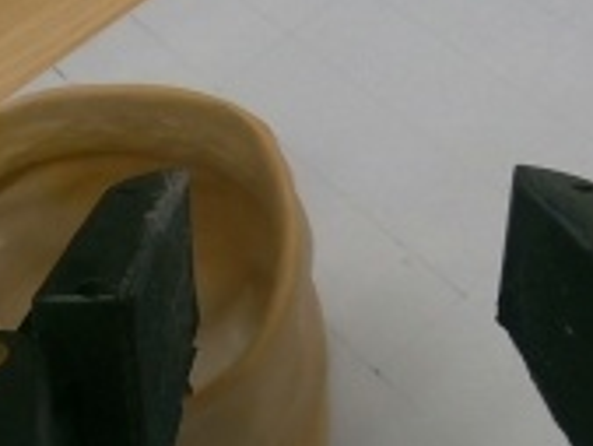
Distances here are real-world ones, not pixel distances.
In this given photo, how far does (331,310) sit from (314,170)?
0.147 ft

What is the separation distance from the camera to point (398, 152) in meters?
0.219

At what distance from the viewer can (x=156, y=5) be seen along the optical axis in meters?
0.265

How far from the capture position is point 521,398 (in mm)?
176

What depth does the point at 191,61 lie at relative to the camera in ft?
0.816

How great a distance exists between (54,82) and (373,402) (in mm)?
149

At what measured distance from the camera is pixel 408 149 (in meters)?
0.219

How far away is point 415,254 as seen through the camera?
200 millimetres

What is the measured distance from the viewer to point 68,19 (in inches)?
11.29

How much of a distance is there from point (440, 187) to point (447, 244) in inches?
0.71

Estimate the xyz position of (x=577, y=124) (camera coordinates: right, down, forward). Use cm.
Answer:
(7.9, -2.7, 21.5)

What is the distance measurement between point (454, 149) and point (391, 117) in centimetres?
2.2

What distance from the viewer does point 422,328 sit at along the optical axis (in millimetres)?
189

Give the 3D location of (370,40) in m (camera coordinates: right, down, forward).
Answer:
(0.023, -0.057, 0.243)

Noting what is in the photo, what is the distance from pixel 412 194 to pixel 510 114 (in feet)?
0.128

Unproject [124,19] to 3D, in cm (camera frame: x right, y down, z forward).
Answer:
(-5.8, -6.8, 26.4)

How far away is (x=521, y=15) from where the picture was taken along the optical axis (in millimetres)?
240
